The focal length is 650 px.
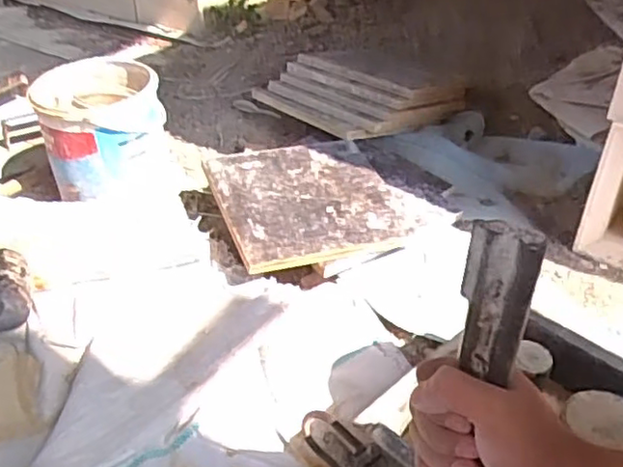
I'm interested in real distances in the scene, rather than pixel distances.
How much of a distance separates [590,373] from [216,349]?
0.398 meters

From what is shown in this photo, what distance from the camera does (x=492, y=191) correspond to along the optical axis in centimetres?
102.3

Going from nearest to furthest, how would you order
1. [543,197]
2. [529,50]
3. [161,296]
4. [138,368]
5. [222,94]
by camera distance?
[138,368] → [161,296] → [543,197] → [222,94] → [529,50]

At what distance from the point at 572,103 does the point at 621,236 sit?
17.62 inches

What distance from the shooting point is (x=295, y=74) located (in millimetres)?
1128

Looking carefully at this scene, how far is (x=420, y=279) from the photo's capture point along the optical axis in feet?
2.824

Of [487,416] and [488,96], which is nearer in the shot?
[487,416]

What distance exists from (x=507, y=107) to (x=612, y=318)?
0.574 meters

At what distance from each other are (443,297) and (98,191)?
489mm

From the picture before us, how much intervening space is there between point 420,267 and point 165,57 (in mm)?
828

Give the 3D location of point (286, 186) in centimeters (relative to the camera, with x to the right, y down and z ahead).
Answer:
(-3.5, -6.6, 91.5)

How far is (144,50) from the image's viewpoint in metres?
1.436

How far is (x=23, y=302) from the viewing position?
77.5 cm

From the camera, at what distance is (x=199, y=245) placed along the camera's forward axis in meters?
0.885

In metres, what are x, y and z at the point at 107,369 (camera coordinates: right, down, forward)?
(-0.224, 0.149, 0.715)

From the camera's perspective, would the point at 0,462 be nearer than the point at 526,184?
Yes

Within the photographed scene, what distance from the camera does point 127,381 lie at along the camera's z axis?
0.711 meters

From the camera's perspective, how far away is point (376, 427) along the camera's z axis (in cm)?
55.8

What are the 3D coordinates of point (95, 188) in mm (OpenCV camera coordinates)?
(-297, -62, 899)

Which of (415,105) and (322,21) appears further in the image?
(322,21)

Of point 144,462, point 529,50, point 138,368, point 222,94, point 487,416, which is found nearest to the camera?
point 487,416

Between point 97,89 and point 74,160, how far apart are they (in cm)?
12.3

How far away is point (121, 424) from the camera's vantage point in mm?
667
